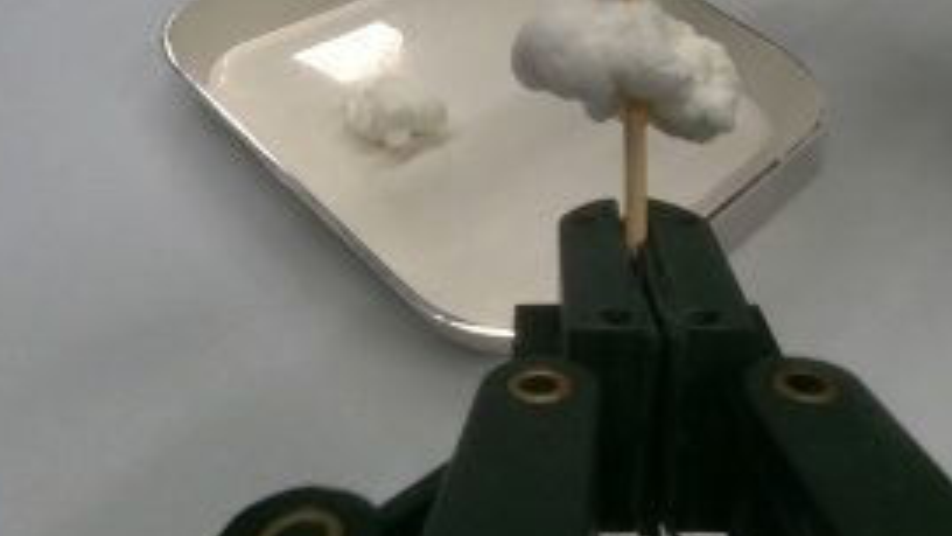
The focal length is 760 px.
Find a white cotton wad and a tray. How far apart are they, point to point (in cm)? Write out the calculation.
White cotton wad: at (393, 106), depth ≈ 19.9 cm
Tray: at (442, 211), depth ≈ 19.7 cm
Gap across the image ≈ 3.1 cm
Depth gap = 19.9 − 19.7 = 0.2 cm
Total distance = √(gap across the image² + depth gap²) = √(3.1² + 0.2²) = 3.1 cm
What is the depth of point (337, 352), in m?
0.168
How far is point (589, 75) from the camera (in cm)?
9.7
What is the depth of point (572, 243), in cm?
9.7
